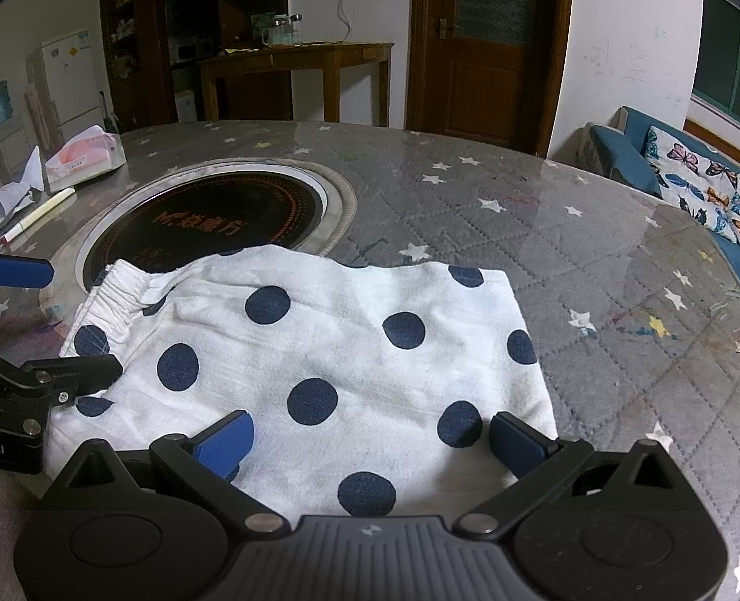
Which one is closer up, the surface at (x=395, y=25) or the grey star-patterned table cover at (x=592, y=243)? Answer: It looks like the grey star-patterned table cover at (x=592, y=243) is nearer.
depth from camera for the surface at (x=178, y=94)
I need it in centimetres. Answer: Its depth is about 292.2 cm.
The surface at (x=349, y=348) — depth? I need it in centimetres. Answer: The depth is 15.4 cm.
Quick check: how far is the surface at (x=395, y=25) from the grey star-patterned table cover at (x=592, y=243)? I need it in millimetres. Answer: That's roughly 2096 mm.
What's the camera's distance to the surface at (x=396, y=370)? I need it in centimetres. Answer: Approximately 15.1 cm.
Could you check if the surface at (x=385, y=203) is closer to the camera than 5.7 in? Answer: No.
